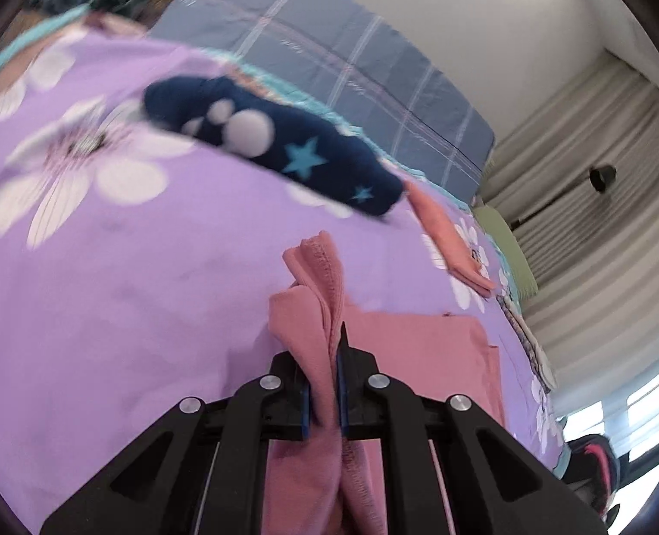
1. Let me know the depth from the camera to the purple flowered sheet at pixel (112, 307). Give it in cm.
11.8
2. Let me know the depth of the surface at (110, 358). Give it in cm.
10.3
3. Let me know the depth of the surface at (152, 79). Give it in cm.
25.0
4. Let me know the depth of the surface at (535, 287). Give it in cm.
94.6
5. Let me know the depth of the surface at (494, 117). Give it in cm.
114.8
